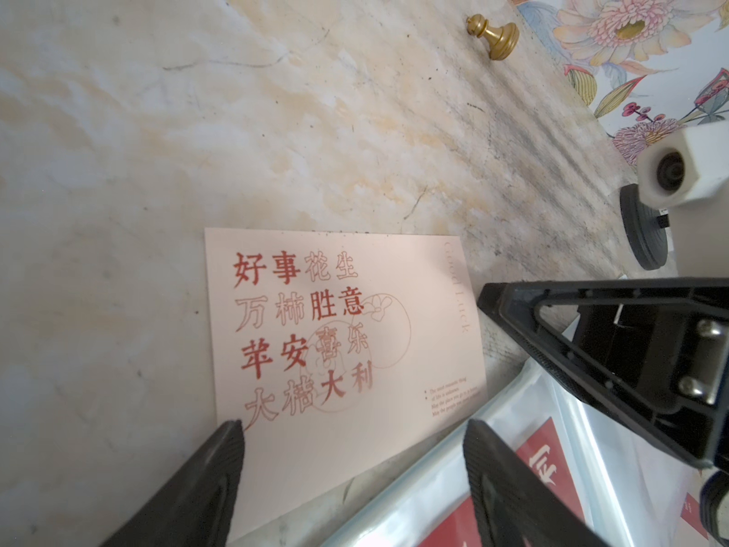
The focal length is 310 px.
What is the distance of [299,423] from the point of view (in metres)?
0.11

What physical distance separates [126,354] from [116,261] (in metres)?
0.03

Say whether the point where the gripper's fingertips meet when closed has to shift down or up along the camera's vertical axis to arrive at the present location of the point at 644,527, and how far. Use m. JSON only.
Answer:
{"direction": "down", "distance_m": 0.102}

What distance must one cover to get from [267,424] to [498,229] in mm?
186

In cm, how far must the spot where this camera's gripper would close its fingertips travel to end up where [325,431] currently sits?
2.5

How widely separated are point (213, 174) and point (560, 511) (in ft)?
0.43

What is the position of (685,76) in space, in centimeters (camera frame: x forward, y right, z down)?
(35.0, 36.0, -20.7)

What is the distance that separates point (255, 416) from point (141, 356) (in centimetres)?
3.9

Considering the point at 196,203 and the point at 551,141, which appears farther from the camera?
the point at 551,141

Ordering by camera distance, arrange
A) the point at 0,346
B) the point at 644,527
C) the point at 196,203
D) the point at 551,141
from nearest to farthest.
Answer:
the point at 0,346 < the point at 196,203 < the point at 644,527 < the point at 551,141

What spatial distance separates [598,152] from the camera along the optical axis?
39.3cm

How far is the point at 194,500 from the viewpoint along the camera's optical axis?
0.07 meters

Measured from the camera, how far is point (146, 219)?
9.4cm

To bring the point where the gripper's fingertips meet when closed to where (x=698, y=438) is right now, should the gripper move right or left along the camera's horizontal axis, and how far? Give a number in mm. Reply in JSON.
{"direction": "right", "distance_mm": 115}

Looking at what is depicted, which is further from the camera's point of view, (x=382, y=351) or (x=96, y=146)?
(x=382, y=351)

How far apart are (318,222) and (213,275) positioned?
0.05 meters

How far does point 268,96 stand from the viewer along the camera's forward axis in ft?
0.42

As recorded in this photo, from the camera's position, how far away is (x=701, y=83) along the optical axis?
0.35 m

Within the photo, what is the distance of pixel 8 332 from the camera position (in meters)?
0.07

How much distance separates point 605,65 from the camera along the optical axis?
353 millimetres

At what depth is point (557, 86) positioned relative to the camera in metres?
0.35

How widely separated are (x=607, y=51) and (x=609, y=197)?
152 mm

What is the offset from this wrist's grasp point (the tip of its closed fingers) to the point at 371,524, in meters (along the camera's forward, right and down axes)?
(0.018, 0.005, 0.038)

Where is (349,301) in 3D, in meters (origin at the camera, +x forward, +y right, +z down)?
(0.133, -0.007, 0.011)

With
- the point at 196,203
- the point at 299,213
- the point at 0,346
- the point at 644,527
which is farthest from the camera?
the point at 644,527

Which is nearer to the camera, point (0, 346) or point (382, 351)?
point (0, 346)

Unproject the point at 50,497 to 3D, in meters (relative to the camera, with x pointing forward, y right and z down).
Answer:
(0.074, -0.077, 0.051)
